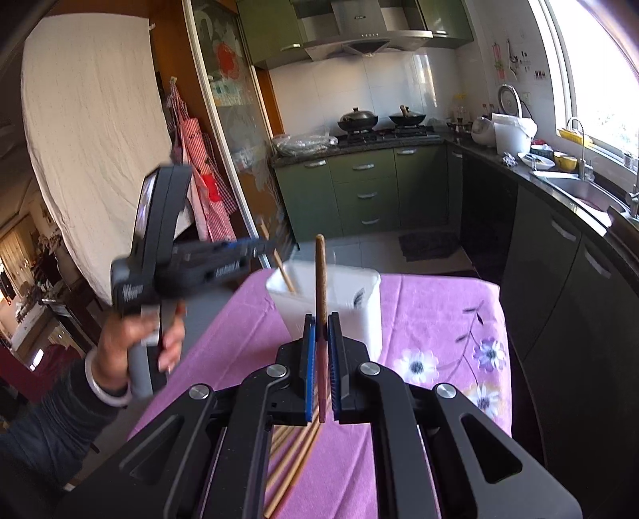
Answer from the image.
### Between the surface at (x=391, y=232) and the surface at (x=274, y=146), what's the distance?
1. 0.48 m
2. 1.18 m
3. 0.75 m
2. 1.18 m

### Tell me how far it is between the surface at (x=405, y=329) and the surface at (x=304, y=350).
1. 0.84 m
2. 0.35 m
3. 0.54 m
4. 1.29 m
2. 0.35 m

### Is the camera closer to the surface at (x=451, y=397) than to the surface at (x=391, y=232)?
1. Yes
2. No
1. Yes

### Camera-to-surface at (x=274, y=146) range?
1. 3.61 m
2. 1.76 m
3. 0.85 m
2. 1.76 m

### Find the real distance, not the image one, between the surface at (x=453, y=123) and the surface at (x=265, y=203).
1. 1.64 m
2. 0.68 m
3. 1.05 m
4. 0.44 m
1. 1.64 m

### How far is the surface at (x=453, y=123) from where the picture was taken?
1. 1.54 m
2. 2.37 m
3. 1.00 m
1. 1.54 m

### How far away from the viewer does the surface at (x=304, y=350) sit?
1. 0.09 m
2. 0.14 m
1. 0.09 m

